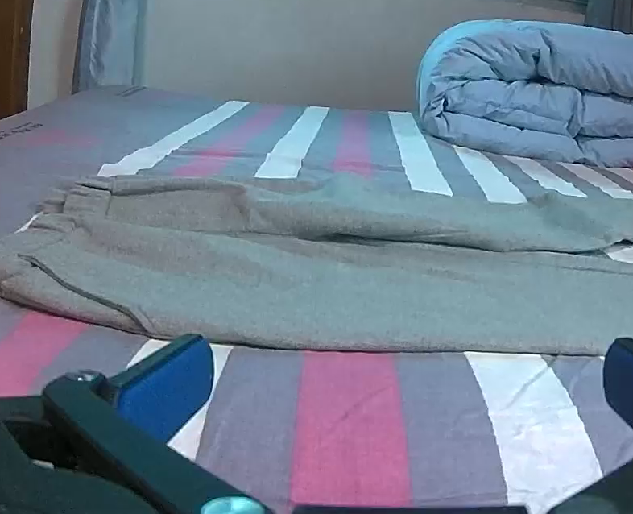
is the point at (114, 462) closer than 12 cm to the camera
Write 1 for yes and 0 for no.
1

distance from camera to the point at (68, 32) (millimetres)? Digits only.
1779

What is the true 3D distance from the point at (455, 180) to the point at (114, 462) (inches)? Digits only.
30.7

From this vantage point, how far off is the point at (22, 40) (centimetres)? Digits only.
176.9

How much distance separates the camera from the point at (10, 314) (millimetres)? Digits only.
385

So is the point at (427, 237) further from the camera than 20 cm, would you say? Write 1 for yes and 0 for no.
1

